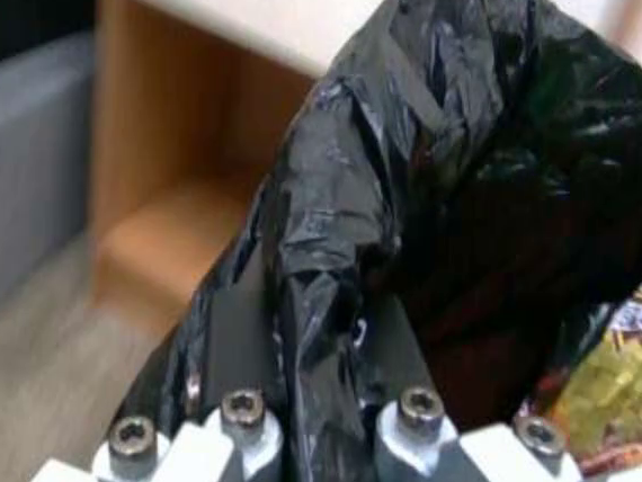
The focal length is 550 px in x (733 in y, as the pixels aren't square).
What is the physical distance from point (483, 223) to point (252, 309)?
0.096 meters

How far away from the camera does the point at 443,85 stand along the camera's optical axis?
15.0 centimetres

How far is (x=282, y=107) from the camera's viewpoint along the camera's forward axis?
31.35 inches

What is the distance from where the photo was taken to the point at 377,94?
13.7 cm

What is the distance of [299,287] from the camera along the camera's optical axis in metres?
0.110

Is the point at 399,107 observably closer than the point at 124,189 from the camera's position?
Yes

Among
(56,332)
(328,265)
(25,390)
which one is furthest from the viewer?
(56,332)

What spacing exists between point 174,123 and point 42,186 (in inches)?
6.56

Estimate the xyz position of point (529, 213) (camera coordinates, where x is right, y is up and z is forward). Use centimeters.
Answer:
(6.7, 0.6, 19.0)

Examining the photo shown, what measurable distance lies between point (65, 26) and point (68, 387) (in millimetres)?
273

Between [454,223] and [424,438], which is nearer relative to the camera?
[424,438]

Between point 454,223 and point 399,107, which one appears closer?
point 399,107

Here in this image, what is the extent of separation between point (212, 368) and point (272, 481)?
0.020 meters

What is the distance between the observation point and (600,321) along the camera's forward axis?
220 millimetres

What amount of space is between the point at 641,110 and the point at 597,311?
59 millimetres

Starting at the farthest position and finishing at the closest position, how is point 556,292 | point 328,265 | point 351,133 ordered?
point 556,292
point 351,133
point 328,265

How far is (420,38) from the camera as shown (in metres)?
0.150

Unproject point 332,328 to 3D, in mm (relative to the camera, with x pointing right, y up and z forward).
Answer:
(2, -13, 107)

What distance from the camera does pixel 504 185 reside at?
0.595 ft

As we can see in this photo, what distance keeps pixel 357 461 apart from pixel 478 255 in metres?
0.111

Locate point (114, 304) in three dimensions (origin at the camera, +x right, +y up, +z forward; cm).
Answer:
(-23.0, -5.3, 58.3)

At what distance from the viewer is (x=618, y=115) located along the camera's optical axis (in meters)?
0.188

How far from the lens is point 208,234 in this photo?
0.632m
